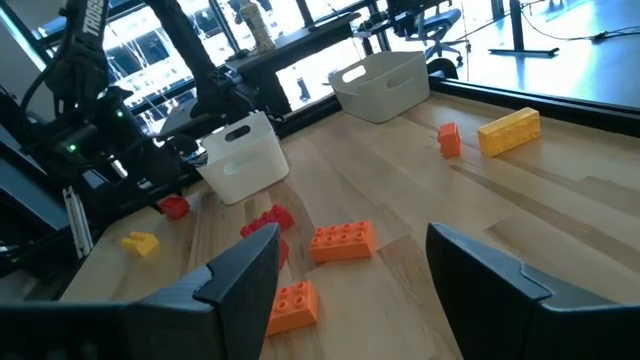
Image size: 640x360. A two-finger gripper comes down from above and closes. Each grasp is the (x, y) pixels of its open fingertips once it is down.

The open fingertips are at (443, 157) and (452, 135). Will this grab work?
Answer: Yes

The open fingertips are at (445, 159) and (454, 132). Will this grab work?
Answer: Yes

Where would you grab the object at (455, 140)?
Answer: [[434, 147], [469, 143]]

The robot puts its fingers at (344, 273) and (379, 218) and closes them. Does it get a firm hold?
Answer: Yes

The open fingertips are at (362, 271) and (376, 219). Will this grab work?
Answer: Yes

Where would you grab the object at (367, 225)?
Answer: [[329, 275], [340, 223]]

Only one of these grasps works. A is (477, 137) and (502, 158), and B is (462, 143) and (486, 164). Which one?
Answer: A

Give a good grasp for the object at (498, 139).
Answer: [[476, 151], [543, 126]]

